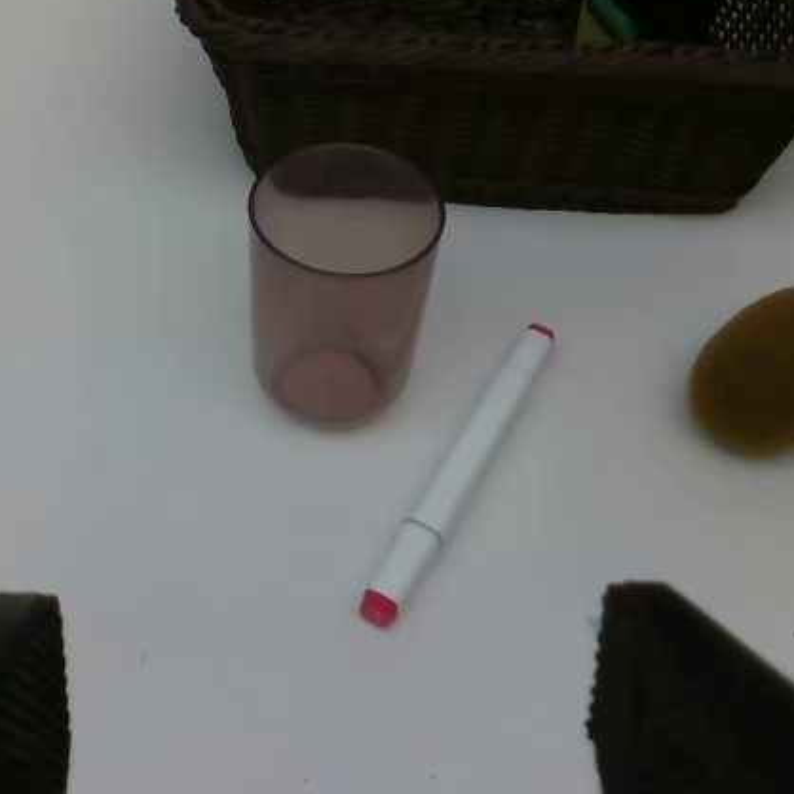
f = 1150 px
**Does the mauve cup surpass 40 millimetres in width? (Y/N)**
Y

